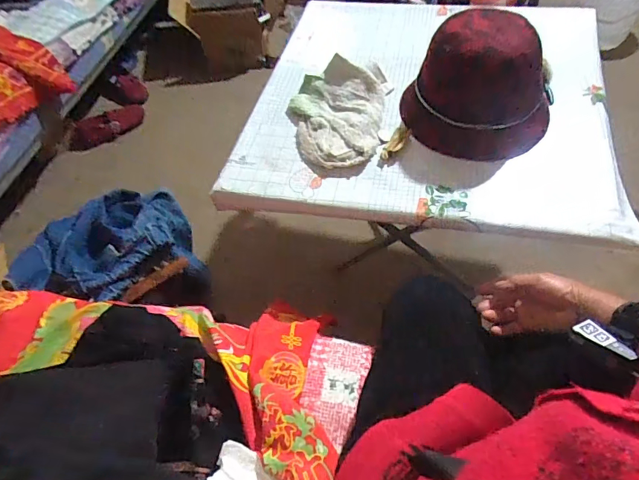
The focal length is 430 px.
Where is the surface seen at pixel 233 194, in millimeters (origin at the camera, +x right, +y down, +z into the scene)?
(-131, -69, 670)

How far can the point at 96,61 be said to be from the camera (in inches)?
52.85

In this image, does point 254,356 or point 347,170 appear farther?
point 347,170

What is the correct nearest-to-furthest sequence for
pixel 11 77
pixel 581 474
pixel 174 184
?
1. pixel 581 474
2. pixel 11 77
3. pixel 174 184

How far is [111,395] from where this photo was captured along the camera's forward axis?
510 millimetres

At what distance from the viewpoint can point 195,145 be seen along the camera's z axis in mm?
1639

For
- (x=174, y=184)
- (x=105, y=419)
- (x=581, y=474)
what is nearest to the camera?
(x=581, y=474)

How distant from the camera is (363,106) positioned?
2.390 feet

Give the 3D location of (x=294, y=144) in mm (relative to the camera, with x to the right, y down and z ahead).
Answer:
(-40, -161, 724)

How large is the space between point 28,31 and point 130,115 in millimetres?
355

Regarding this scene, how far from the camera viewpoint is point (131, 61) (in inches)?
59.87

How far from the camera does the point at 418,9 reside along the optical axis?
95.7 centimetres

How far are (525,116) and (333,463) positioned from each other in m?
0.60

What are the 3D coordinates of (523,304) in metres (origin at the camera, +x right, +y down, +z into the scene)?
(0.285, 0.091, 0.580)

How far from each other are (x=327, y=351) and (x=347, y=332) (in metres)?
0.59

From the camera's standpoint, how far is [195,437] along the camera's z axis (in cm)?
51.4

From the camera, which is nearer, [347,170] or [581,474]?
[581,474]

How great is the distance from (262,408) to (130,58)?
4.604 feet

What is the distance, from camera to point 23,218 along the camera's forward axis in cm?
130.8

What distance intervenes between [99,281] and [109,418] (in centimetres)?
38.1

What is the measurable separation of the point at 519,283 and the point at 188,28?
58.86 inches

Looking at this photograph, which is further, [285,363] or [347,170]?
[347,170]

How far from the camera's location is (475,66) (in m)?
0.65
